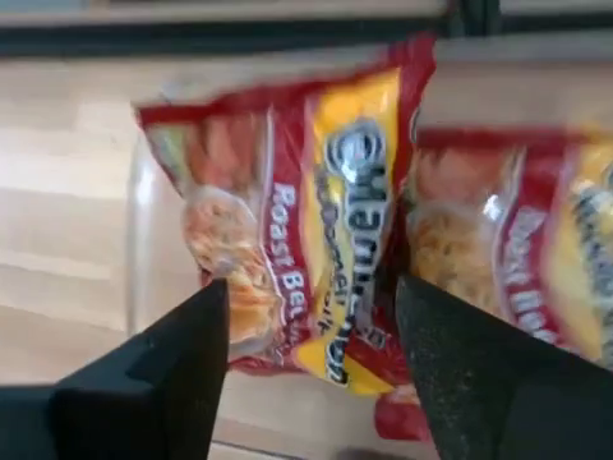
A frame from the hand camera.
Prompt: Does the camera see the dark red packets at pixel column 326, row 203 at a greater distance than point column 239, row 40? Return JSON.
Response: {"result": false}

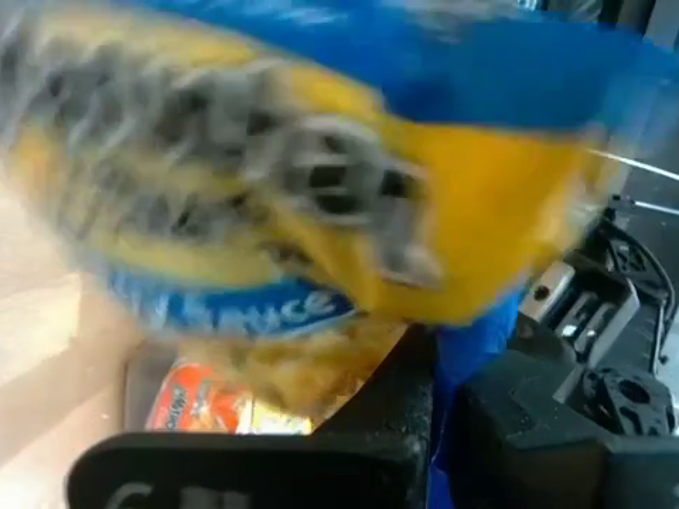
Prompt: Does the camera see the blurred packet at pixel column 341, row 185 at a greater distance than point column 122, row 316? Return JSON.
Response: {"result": false}

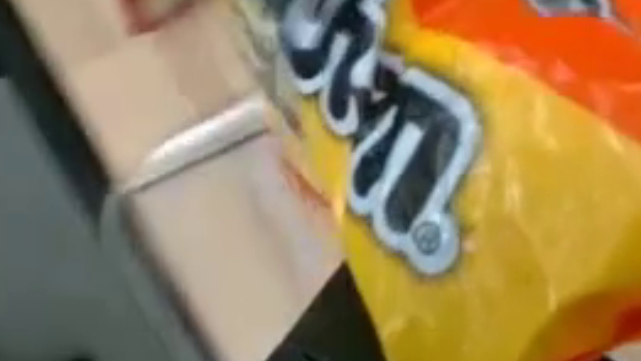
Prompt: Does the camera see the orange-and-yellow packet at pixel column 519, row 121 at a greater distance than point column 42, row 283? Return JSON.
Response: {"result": false}

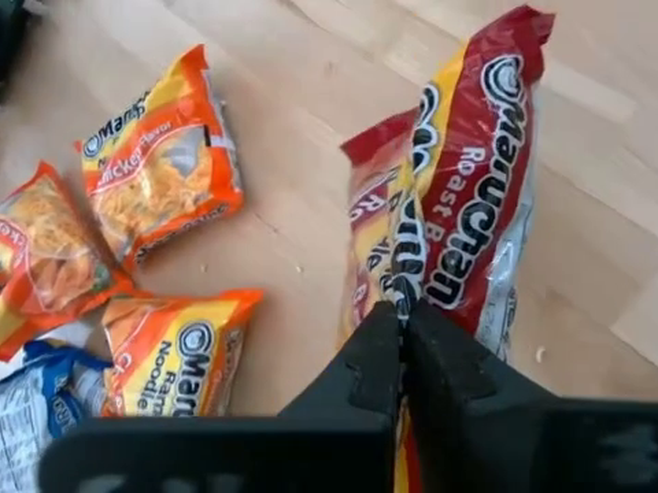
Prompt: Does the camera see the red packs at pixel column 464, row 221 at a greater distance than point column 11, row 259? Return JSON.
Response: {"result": false}

